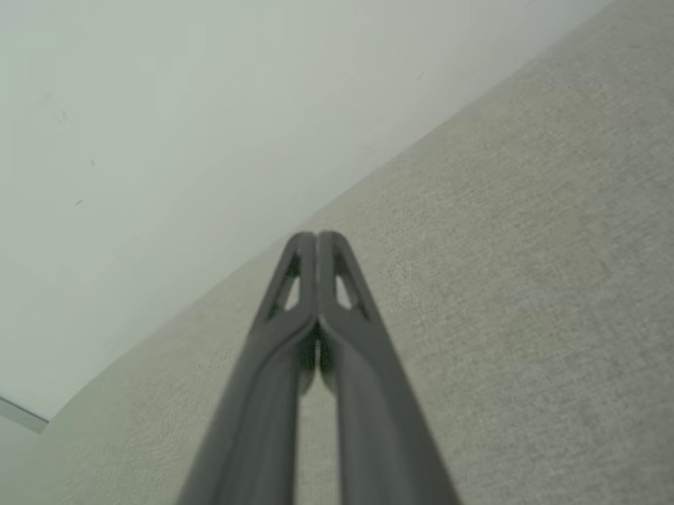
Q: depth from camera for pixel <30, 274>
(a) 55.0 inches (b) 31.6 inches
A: b
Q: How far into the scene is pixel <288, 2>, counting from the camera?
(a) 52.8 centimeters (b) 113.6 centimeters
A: a
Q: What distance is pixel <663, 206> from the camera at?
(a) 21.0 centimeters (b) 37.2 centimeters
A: a
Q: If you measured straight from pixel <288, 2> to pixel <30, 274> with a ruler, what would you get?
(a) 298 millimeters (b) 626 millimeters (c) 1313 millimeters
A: b
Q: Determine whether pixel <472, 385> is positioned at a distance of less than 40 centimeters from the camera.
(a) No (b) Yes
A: b
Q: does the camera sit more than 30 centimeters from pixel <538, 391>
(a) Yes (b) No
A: b
